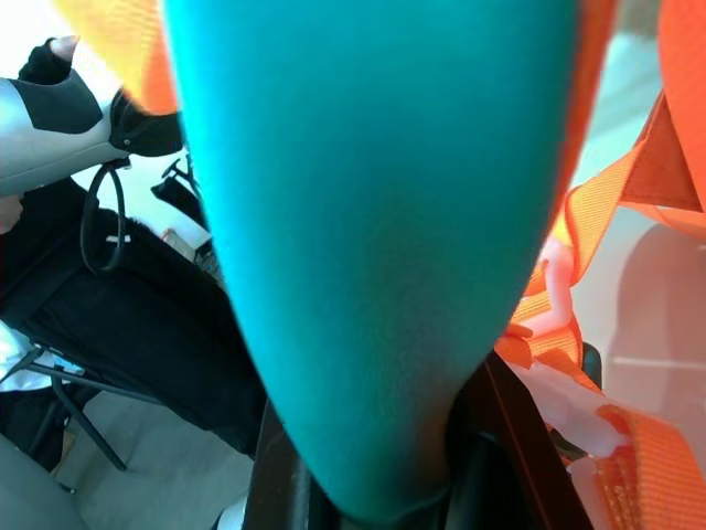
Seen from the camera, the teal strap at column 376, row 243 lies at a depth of 5 cm.
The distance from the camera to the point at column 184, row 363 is 84 cm.
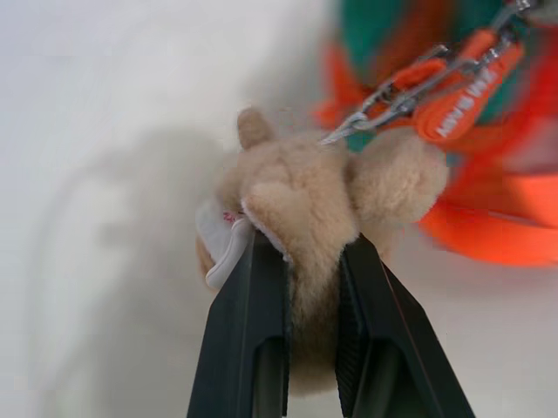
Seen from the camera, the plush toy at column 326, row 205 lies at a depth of 8 cm.
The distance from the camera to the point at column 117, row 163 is 25 cm.
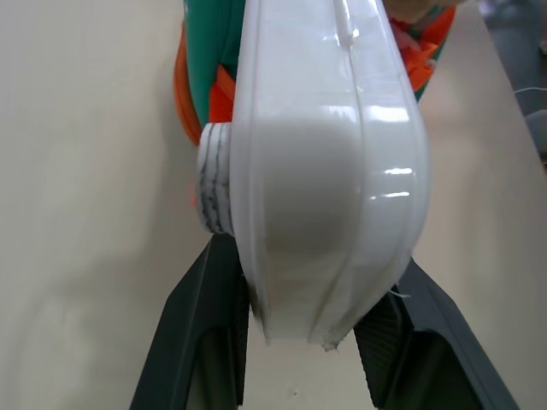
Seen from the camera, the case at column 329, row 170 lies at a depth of 5 cm.
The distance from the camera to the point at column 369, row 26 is 7 cm.
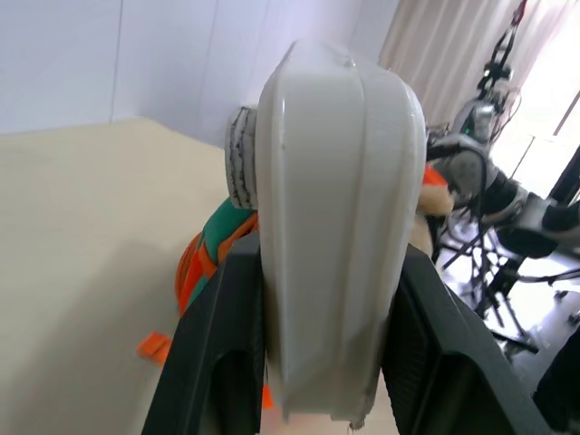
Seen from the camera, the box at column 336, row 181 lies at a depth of 6 cm.
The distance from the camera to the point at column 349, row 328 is 7 cm.
